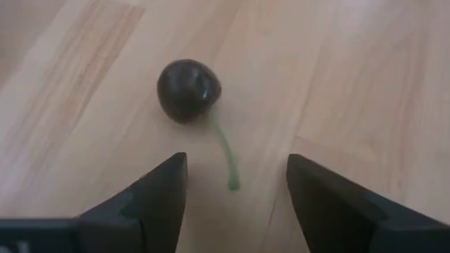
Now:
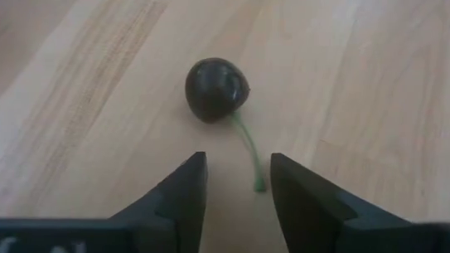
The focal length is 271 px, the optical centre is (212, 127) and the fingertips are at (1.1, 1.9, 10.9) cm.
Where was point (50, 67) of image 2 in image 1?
[35, 75]
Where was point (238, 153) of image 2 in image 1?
[213, 152]
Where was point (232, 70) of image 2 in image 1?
[203, 71]
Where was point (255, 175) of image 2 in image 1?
[229, 173]
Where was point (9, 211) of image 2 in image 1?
out of view
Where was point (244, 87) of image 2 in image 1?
[215, 87]
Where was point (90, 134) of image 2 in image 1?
[71, 138]
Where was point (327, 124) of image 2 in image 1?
[303, 120]
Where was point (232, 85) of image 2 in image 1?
[202, 86]
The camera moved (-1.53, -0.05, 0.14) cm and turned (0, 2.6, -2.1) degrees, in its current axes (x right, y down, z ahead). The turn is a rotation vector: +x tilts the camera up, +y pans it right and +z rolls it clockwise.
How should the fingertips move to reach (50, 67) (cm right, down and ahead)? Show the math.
Same point in image 1: (35, 75)
Lens distortion: small
With the camera's turn undone = (35, 75) rotated by (0, -2.6, 2.1) degrees = (19, 66)
Disparity in x = 19 - 50 = -31 px
Pixels from centre = 19 - 212 = -193 px
Depth = (focal length × move right - pixels from centre × move ahead) / disparity = (271 × (-1.53) - (-193) × 0.14) / (-31) = (-414.63 - (-27.02)) / (-31) = -387.61 / (-31) = 12.5 cm
Right of the camera = (x - centre x) × depth / focal length = (50 - 212) × 12.5 / 271 = -7.5 cm
Down from the camera = (y - centre y) × depth / focal length = (67 - 127) × 12.5 / 271 = -2.8 cm
Offset = (right, down, depth) - fingertips = (-7.5, -2.8, 12.5) - (1.1, 1.9, 10.9) = (-8.6, -4.7, 1.6) cm
Is that point where the fingertips would close? no
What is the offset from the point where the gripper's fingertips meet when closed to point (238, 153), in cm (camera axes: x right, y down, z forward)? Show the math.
Same point in image 1: (213, 152)
Lens distortion: small
With the camera's turn undone = (213, 152) rotated by (0, -2.6, 2.1) degrees = (200, 152)
Disparity in x = 200 - 238 = -38 px
Pixels from centre = 200 - 212 = -12 px
Depth = (focal length × move right - pixels from centre × move ahead) / disparity = (271 × (-1.53) - (-12) × 0.14) / (-38) = (-414.63 - (-1.68)) / (-38) = -412.95 / (-38) = 10.9 cm
Right of the camera = (x - centre x) × depth / focal length = (238 - 212) × 10.9 / 271 = 1.0 cm
Down from the camera = (y - centre y) × depth / focal length = (153 - 127) × 10.9 / 271 = 1.0 cm
Offset = (right, down, depth) - fingertips = (1.0, 1.0, 10.9) - (1.1, 1.9, 10.9) = (-0.1, -0.9, 0.0) cm
Is that point where the fingertips would close? yes
